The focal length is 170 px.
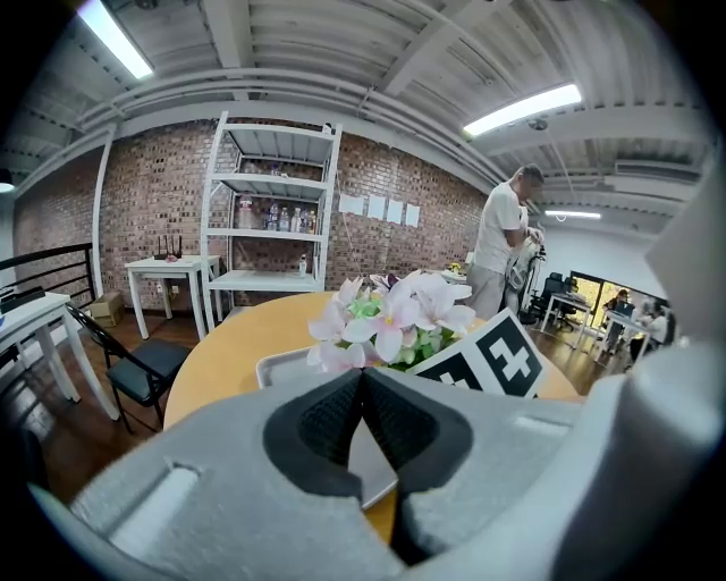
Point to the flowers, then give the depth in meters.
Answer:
[393, 318], 0.147 meters

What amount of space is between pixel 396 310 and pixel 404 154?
8.914ft

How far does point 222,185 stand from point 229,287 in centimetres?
120.1

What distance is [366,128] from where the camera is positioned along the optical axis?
5.709 feet

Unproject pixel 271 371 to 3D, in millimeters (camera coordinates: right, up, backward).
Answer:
(-157, -142, -254)

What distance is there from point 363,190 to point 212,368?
2216mm

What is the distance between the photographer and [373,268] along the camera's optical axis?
2303 millimetres

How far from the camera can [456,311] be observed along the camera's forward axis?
162 mm

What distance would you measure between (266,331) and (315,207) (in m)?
1.783

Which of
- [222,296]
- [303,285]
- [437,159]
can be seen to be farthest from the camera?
[437,159]

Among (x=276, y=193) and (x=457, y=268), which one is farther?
(x=457, y=268)

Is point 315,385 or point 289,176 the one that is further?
point 289,176

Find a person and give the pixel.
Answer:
(499, 244)

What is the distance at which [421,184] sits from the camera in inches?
88.15

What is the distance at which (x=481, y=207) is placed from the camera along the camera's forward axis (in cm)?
284.1

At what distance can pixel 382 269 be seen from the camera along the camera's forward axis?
2359 millimetres

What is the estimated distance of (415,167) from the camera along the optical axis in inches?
83.91

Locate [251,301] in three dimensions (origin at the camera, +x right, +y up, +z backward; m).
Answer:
(-1.333, -0.152, -1.808)

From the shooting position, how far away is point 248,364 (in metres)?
0.280
